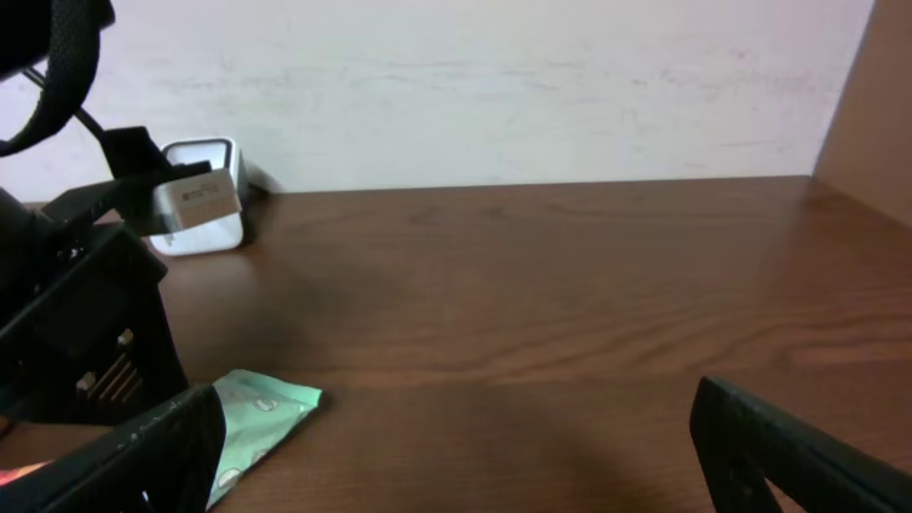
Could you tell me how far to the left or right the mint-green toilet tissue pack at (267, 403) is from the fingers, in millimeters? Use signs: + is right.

-108

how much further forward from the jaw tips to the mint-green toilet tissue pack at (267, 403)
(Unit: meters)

0.135

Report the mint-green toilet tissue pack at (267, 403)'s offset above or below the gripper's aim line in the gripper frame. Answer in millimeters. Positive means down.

119

